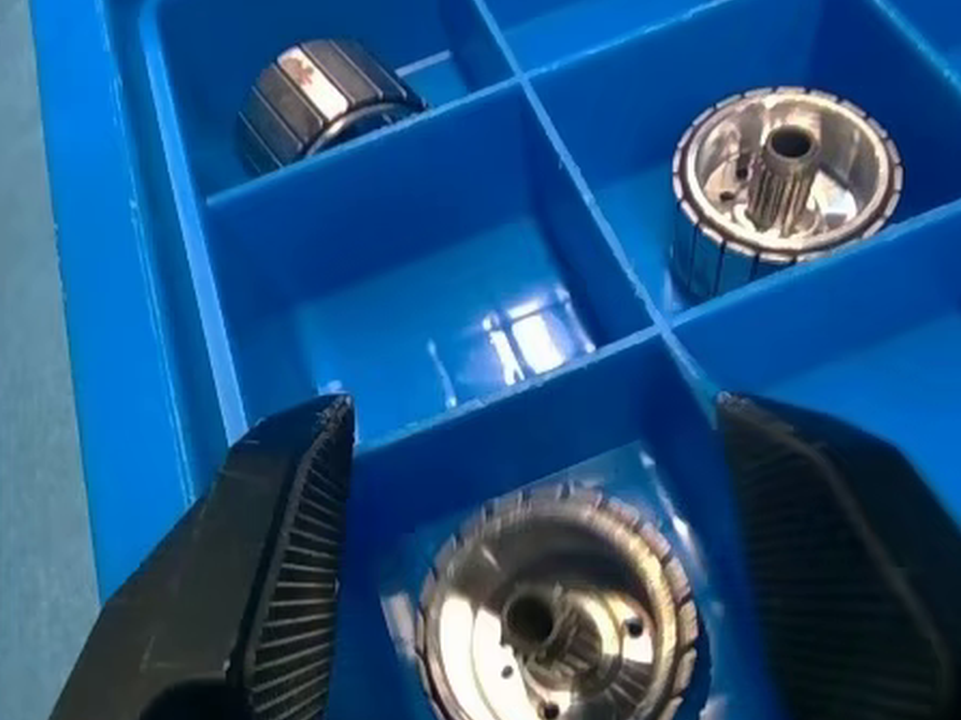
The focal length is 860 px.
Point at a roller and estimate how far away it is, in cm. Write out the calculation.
Location: (560, 641)
Endpoints: (439, 715), (673, 558)
Span in the image = sqrt((673 - 439)^2 + (715 - 558)^2) = 282 px
Actual span ≈ 3.5 cm
Depth = focal length * actual span / span in the image = 860 * 3.5 / 282 = 10.7 cm
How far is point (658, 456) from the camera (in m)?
0.132
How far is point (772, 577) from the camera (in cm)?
8.7
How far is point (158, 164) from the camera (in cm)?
13.7
